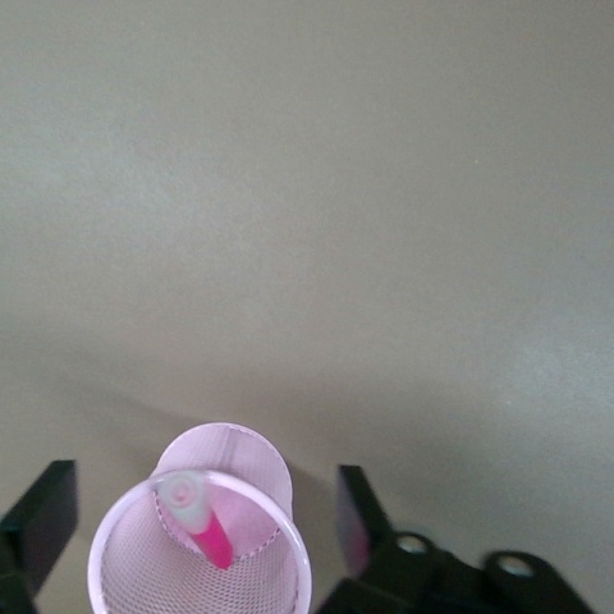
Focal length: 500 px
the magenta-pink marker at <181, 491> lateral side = Left
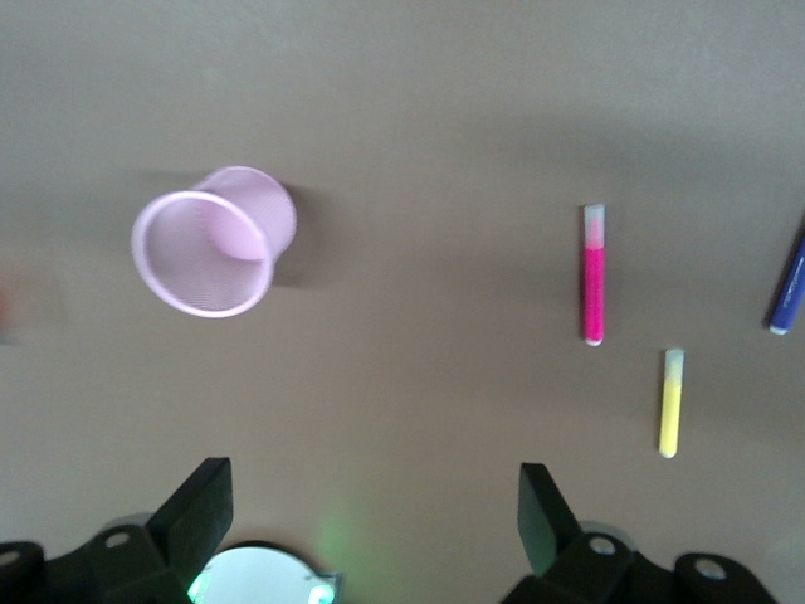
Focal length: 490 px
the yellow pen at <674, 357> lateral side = Right
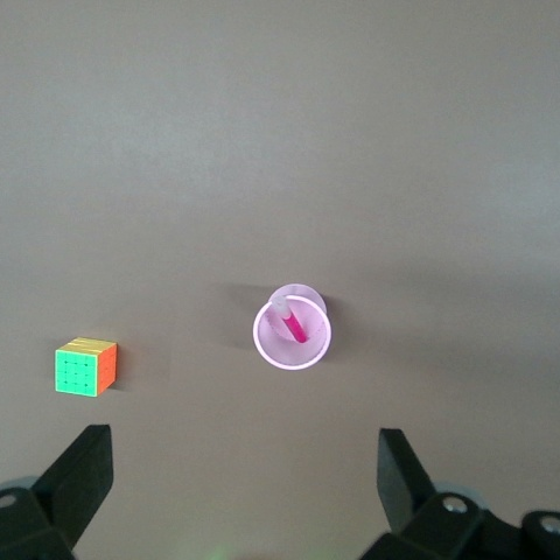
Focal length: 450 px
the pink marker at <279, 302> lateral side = Right
